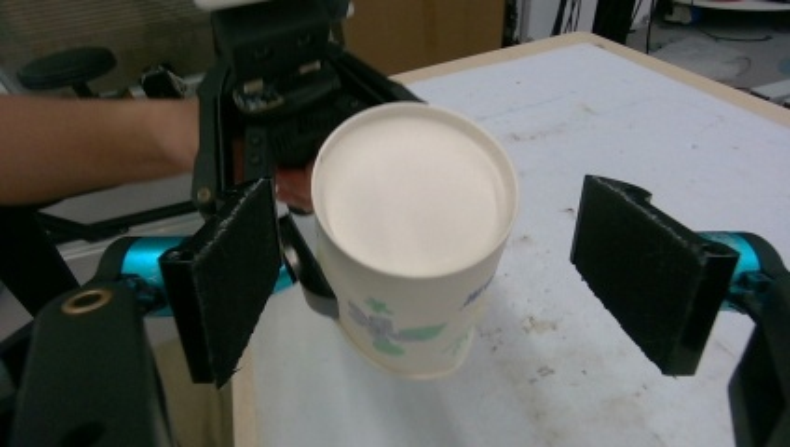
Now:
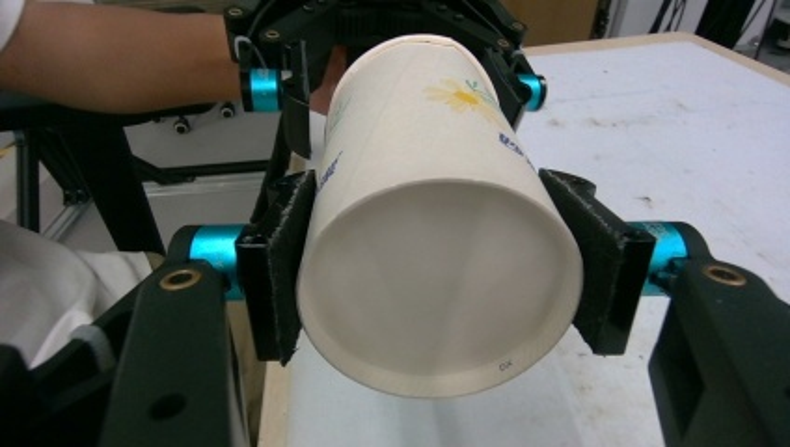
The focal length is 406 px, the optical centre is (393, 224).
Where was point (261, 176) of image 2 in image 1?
[202, 214]
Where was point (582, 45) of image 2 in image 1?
[495, 55]
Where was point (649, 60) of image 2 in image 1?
[555, 66]
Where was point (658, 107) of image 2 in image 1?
[569, 113]
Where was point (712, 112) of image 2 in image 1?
[615, 113]
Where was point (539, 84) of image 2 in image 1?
hidden
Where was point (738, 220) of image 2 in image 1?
hidden
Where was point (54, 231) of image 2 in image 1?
out of view
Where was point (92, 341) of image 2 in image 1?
on the gripper
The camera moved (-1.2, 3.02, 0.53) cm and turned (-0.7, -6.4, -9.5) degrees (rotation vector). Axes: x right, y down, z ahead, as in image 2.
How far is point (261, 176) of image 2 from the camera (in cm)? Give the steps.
Match in image 1: (202, 214)
Lens distortion: small
Corrected for the turn = (202, 214) rotated by (0.7, 6.4, 9.5) degrees = (259, 183)
Parallax in y = 183 − 176 = 7 px, too small to triangulate
Depth ≈ 158.5 cm
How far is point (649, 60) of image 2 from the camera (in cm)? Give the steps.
Match in image 1: (555, 66)
Lens distortion: small
Corrected for the turn = (555, 66) rotated by (0.7, 6.4, 9.5) degrees = (637, 86)
Parallax in y = 86 − 60 = 26 px
Pixels from centre = 86 − 224 = -138 px
Depth = (focal length × move down − pixels from centre × move ahead) ÷ parallax = (406 × 3.02 − (-138) × 0.53) ÷ 26 = (1226.12 − (-73.14)) ÷ 26 = 1299.26 ÷ 26 = 50.0 cm
